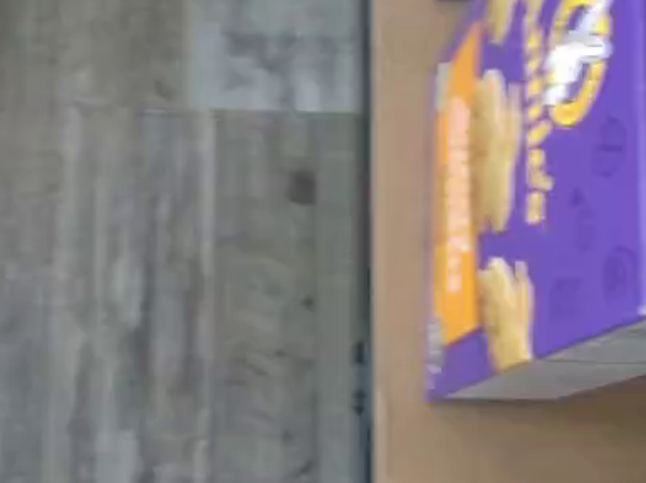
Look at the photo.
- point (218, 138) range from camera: 485 millimeters
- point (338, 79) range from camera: 500 millimeters
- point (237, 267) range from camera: 471 millimeters
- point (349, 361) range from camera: 467 millimeters
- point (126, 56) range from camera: 490 millimeters
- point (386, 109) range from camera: 428 millimeters
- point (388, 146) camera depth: 424 millimeters
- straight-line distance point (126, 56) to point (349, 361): 182 millimeters
